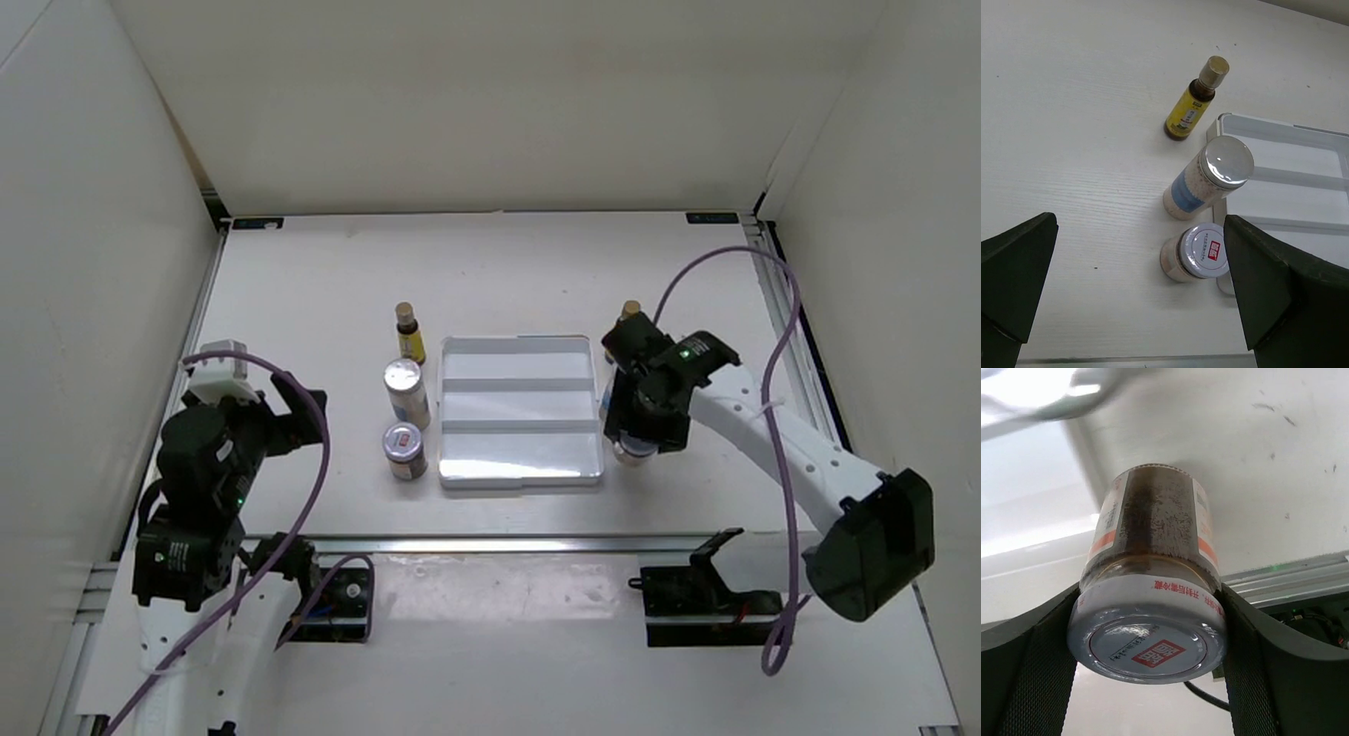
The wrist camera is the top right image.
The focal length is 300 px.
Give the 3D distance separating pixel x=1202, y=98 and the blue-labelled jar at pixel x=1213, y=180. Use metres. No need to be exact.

Roughly 0.13 metres in a straight line.

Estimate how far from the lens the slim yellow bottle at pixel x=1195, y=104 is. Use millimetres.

Estimated at 402 millimetres.

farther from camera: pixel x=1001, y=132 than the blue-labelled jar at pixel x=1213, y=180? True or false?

true

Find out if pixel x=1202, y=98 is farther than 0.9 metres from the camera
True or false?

false

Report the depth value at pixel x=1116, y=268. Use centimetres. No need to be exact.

I'd estimate 39 centimetres.

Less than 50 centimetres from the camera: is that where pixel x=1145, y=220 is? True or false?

true

